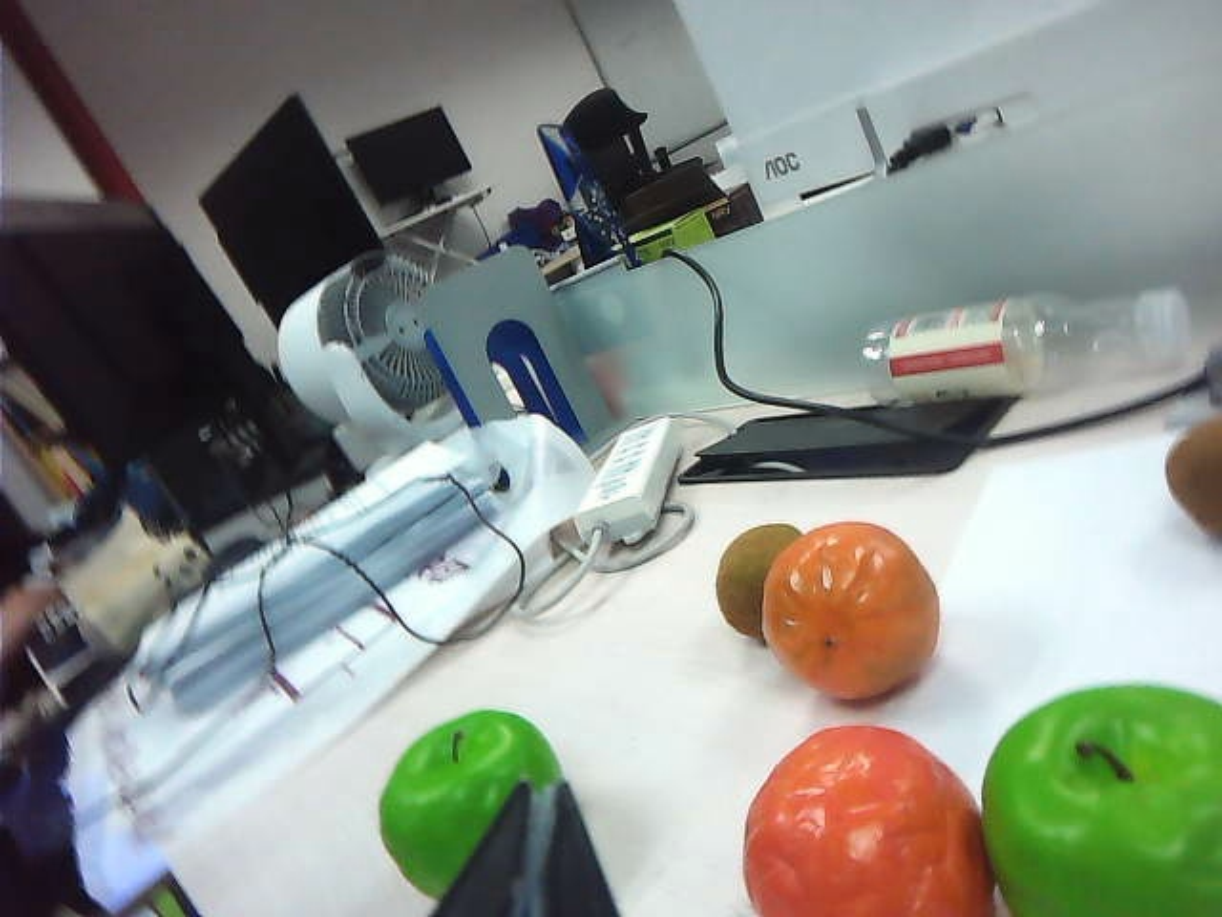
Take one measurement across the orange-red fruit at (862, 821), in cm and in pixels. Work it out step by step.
True span: about 7.0 cm
Opposite edges: (747, 821), (978, 821)
Apparent span = 978 - 747 = 231 px
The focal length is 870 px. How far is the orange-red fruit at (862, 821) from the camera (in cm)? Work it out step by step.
Depth = focal length * true span / apparent span = 870 * 7.0 / 231 = 26.4 cm
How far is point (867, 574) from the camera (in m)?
0.366
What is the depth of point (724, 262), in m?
0.785
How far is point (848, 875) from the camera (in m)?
0.245
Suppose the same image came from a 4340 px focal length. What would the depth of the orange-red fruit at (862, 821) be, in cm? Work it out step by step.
Depth = focal length * true span / apparent span = 4340 * 7.0 / 231 = 131.5 cm
